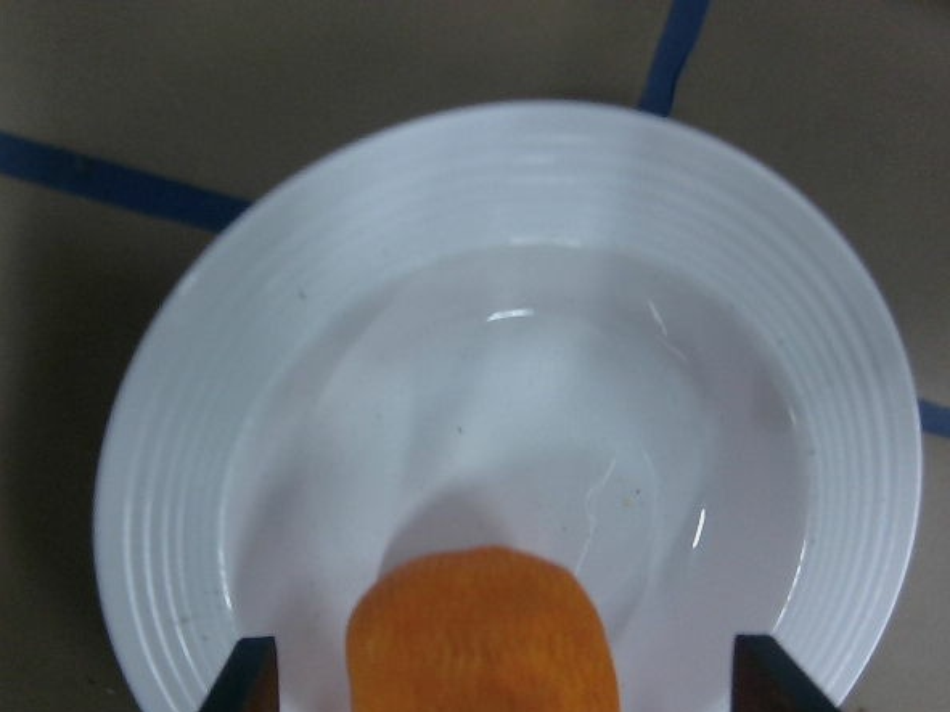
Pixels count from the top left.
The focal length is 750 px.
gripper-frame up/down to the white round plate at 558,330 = up 7 cm
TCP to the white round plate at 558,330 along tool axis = 5 cm
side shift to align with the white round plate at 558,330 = right 2 cm
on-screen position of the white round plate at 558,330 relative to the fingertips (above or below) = above
